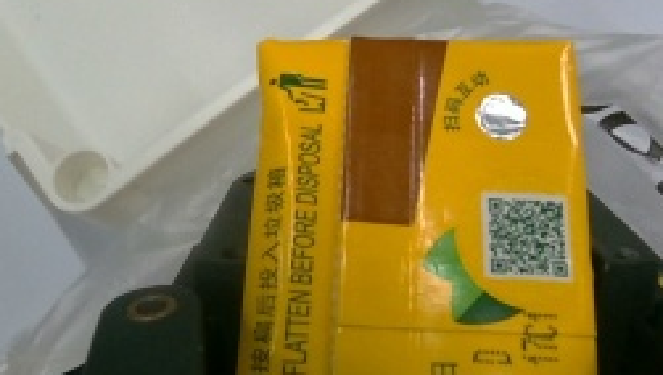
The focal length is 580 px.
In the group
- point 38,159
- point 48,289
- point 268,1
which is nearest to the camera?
point 38,159

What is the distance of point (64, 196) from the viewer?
0.163 meters

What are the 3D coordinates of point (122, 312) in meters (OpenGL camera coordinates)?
(-0.025, -0.015, -0.071)

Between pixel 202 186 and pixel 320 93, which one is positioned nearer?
pixel 320 93

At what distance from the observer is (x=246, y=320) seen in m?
0.074

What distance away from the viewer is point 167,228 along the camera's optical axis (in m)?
0.165

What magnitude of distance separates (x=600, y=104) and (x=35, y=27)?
0.254 m

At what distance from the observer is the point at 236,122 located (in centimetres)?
17.3

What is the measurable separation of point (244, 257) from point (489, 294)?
33 mm

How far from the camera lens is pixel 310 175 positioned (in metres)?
0.078

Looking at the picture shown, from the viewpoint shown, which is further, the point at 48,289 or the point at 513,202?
the point at 48,289

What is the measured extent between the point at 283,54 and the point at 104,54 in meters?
0.212

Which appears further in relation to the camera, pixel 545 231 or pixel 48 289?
pixel 48 289

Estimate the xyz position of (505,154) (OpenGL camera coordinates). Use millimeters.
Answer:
(23, 4, -76)

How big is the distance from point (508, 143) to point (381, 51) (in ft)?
0.072

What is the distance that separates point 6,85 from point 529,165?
0.241 meters

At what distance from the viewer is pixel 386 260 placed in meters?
0.073

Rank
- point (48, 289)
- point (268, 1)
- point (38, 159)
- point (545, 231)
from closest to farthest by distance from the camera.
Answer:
point (545, 231) → point (38, 159) → point (48, 289) → point (268, 1)

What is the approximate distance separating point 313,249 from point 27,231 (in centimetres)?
21.2

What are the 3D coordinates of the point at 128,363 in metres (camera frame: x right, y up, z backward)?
(-0.022, -0.019, -0.063)

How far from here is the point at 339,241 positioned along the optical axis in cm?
7.4

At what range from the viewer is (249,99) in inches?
6.65

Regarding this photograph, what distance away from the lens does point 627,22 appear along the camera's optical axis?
0.809ft
